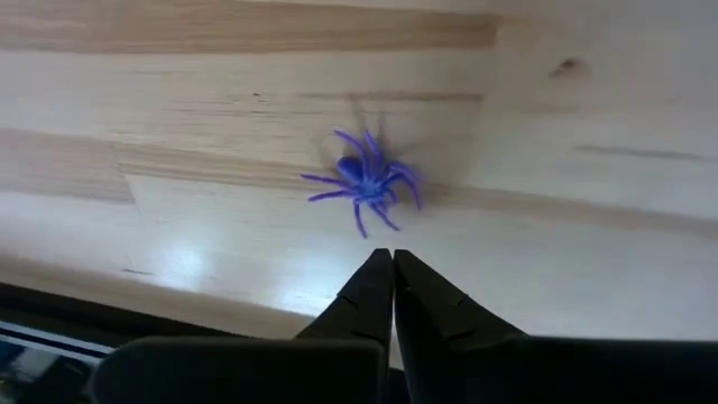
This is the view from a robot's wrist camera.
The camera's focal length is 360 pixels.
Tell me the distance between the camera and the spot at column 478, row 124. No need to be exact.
87 millimeters.
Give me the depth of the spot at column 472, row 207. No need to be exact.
100 millimeters.
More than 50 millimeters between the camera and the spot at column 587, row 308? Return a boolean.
True
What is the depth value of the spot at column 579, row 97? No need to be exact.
79 millimeters.
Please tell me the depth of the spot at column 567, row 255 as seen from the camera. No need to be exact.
102 millimeters.
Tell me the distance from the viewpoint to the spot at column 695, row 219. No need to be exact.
88 millimeters.
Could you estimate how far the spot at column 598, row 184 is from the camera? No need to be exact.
89 millimeters.
